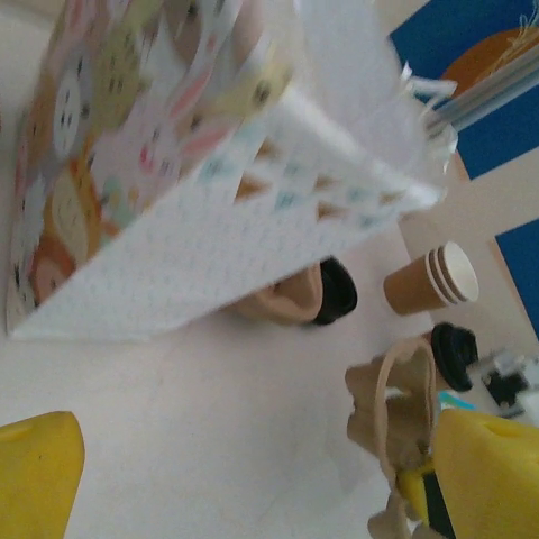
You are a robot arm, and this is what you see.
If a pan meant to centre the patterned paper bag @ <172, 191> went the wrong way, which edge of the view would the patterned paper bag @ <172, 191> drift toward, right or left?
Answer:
left
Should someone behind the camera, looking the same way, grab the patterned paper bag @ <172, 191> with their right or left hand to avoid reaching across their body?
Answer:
left
